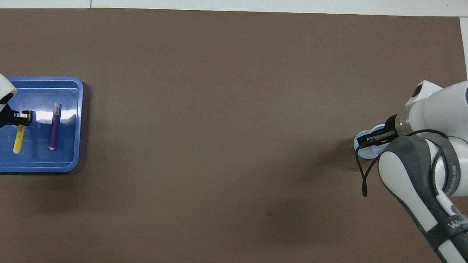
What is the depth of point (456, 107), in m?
0.458
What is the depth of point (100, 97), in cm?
88.9
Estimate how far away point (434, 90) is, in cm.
59.6
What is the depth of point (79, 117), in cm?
85.0
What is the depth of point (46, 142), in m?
0.856
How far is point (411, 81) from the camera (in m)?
0.906
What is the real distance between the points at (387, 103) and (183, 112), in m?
0.599
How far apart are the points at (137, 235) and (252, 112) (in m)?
0.472
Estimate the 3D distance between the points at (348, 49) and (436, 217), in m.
0.634
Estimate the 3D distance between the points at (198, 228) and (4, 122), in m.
0.549
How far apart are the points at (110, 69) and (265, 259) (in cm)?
70.0
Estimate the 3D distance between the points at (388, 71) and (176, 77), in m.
0.638
